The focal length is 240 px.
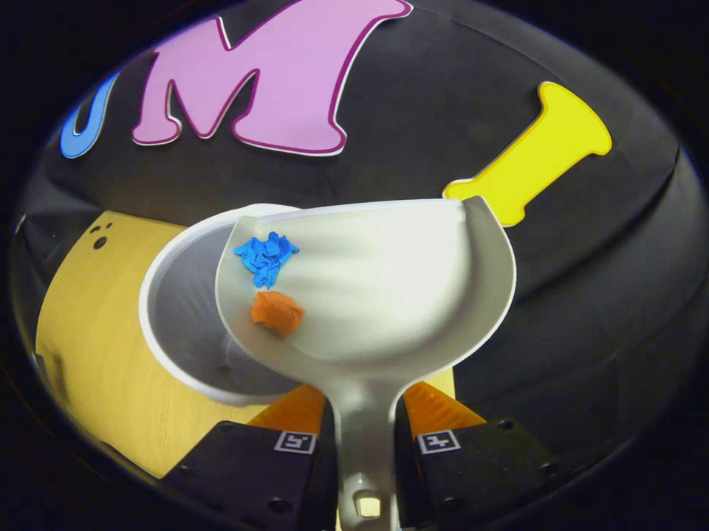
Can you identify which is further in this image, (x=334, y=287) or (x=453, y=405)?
(x=334, y=287)

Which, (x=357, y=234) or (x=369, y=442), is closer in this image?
(x=369, y=442)

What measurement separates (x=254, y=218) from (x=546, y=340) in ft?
2.33

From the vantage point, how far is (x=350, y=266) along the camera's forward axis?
0.586ft

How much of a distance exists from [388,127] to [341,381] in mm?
252

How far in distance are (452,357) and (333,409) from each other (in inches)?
2.83

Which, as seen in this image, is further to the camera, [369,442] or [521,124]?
[521,124]

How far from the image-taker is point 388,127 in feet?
0.66

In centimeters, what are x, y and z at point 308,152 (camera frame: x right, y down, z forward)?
(-5.3, -14.5, 23.6)

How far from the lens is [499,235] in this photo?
143mm

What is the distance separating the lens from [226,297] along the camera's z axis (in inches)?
5.96

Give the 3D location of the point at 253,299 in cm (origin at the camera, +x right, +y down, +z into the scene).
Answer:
(-8.0, 3.0, 17.3)

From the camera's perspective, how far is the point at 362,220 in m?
0.18

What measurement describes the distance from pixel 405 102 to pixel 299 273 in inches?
8.19

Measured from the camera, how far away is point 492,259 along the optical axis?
0.481ft

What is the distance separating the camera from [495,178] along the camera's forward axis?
23.6 cm

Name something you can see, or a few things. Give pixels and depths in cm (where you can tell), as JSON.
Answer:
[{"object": "bin", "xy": [185, 324]}, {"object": "dustpan handle", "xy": [362, 442], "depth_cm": 7.6}]

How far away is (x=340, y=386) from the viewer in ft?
0.36
